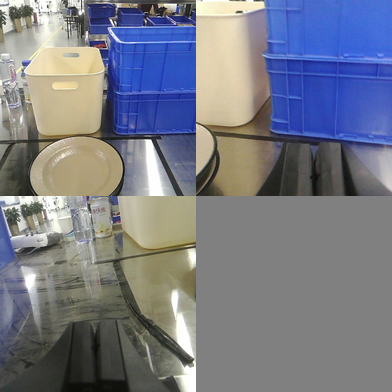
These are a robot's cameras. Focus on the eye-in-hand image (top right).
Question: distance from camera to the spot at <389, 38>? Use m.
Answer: 0.398 meters

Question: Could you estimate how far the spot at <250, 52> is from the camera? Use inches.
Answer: 19.8 inches

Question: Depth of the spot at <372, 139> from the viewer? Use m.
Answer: 0.474 meters

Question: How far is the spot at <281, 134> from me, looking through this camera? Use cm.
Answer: 52.0 centimeters

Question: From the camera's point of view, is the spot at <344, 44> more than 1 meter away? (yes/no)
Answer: no

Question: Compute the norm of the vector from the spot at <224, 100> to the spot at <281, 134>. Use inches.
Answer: 5.2 inches

